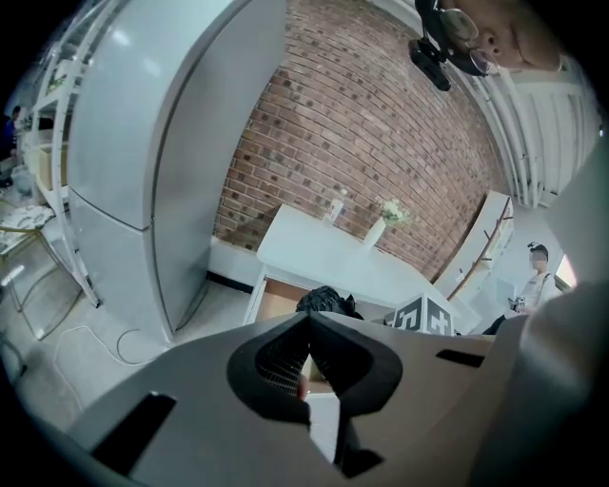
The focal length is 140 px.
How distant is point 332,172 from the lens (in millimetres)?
762

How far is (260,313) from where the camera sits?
0.430 meters

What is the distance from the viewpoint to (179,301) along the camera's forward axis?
540 mm

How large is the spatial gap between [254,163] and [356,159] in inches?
22.56

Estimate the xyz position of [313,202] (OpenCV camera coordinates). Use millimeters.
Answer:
(47, -243, 830)

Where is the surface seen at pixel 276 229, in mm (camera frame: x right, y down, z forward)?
(-94, -43, 455)

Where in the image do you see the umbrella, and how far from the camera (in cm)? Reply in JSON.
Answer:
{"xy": [326, 301], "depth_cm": 21.4}

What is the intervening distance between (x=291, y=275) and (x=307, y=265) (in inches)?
2.33

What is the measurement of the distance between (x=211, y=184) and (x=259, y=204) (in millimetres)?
303

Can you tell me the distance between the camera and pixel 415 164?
75.6 centimetres

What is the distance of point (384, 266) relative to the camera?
683 mm

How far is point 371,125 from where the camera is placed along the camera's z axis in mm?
645

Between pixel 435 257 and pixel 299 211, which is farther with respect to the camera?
pixel 435 257

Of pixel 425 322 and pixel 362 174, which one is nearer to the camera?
pixel 425 322

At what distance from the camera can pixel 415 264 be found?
3.774ft

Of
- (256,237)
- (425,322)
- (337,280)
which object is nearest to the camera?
(425,322)

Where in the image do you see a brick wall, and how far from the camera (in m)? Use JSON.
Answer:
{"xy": [381, 123], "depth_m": 0.638}

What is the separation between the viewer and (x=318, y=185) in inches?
30.99

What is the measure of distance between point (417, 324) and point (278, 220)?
0.509 metres
